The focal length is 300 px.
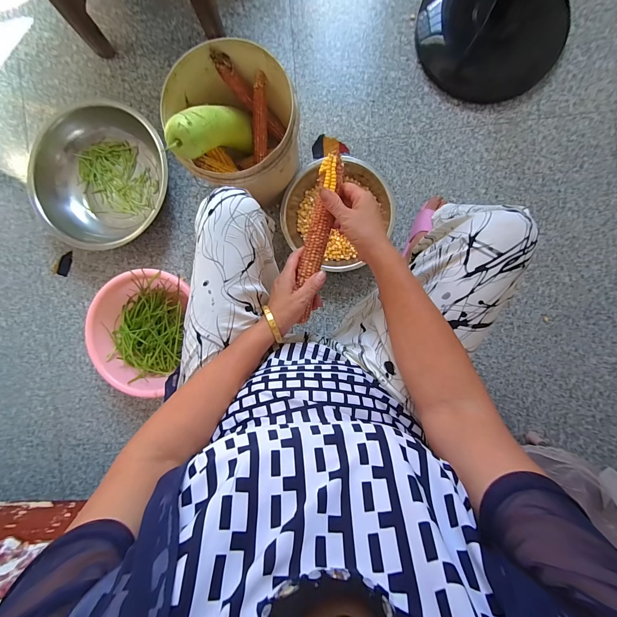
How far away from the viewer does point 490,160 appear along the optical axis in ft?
2.564

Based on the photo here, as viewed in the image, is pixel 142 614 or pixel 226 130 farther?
pixel 226 130

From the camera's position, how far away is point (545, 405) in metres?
0.810

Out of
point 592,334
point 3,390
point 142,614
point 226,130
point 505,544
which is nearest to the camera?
point 142,614

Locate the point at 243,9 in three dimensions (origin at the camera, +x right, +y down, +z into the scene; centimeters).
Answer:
(-18.1, -83.1, 82.5)

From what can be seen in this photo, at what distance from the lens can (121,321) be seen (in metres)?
0.825

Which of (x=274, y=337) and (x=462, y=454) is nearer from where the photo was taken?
(x=462, y=454)

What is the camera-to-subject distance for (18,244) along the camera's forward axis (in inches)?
34.67

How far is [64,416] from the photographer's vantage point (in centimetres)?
89.3

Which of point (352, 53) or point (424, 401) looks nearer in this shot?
point (424, 401)

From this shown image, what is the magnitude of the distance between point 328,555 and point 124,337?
822 millimetres

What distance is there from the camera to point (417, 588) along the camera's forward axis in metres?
0.165

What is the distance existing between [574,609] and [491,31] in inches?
43.61

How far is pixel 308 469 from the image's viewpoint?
0.757 feet

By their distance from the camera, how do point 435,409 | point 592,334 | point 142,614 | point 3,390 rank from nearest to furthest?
point 142,614 < point 435,409 < point 592,334 < point 3,390

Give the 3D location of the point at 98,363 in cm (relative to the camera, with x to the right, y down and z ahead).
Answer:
(-54.7, 14.4, 77.3)

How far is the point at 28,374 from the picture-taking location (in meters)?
0.892

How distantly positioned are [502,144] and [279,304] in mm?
783

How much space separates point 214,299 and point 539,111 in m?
0.956

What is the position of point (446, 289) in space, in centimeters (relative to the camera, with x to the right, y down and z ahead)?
(17.7, -2.4, 37.9)

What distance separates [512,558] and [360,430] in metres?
0.123

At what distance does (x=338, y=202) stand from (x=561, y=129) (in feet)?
2.586

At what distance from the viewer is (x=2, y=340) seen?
0.900 meters
